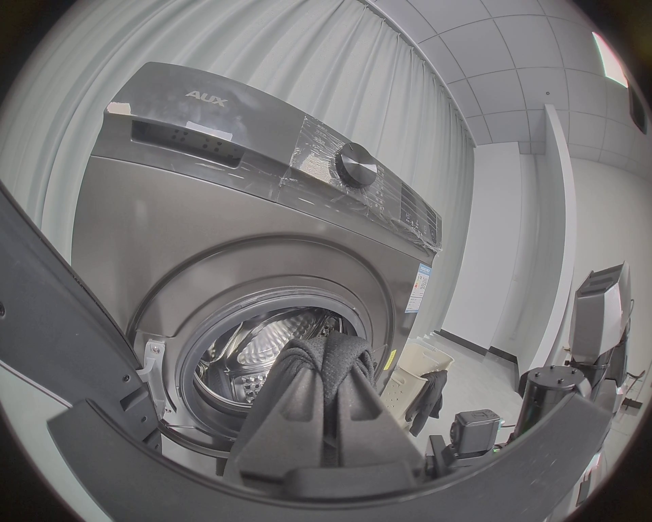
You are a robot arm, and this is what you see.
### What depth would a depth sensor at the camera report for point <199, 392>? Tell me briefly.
About 215 mm from the camera.

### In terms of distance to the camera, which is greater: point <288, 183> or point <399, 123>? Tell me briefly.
Point <399, 123> lies farther out.

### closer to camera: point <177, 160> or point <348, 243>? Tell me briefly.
I'd say point <177, 160>.

